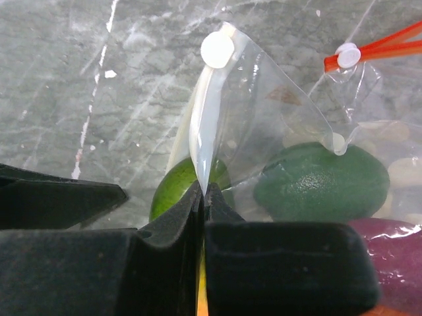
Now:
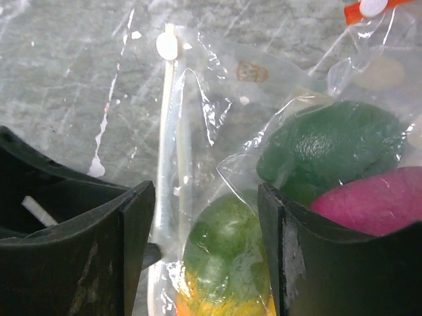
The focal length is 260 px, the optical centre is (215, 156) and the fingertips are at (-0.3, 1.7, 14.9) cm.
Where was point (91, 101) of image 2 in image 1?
[58, 148]
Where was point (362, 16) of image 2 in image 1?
[338, 66]
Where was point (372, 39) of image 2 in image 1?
[346, 88]
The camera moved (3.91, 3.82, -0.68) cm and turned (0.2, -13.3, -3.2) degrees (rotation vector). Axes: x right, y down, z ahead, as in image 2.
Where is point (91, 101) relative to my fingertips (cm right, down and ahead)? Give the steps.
Match in image 1: (58, 148)
Lens distortion: small
Without the rotation = (58, 148) rotated by (-0.2, 13.3, 3.2) degrees = (132, 143)
Disparity in y = 143 - 101 = 42 px
Pixels from centre = 143 - 156 = -13 px
Depth = (focal length · move down - pixels from centre · move ahead) / disparity = (260 · 3.82 - (-13) · (-0.68)) / 42 = (993.2 - 8.84) / 42 = 984.36 / 42 = 23.4 cm
Right of the camera = (x - centre x) · depth / focal length = (91 - 215) · 23.4 / 260 = -11.2 cm
Down from the camera = (y - centre y) · depth / focal length = (101 - 156) · 23.4 / 260 = -5.0 cm
From the fingertips = (right, down, depth) - fingertips = (-11.2, -5.0, 23.4) - (-0.3, 1.7, 14.9) = (-10.9, -6.7, 8.5) cm
If I closed now, would that point be between the fingertips? no
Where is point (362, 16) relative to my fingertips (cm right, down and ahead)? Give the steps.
Match in image 1: (338, 66)
Lens distortion: small
Without the rotation = (338, 66) rotated by (-0.2, 13.3, 3.2) degrees = (428, 63)
Disparity in x = 428 - 362 = 66 px
Pixels from centre = 428 - 215 = 213 px
Depth = (focal length · move right - pixels from centre · move ahead) / disparity = (260 · 3.91 - 213 · (-0.68)) / 66 = (1016.6 - (-144.84)) / 66 = 1161.44 / 66 = 17.6 cm
Right of the camera ≈ 10.1 cm
Down from the camera ≈ -9.6 cm
From the fingertips = (right, down, depth) - fingertips = (10.1, -9.6, 17.6) - (-0.3, 1.7, 14.9) = (10.4, -11.3, 2.7) cm
If I closed now, would that point be between the fingertips? no
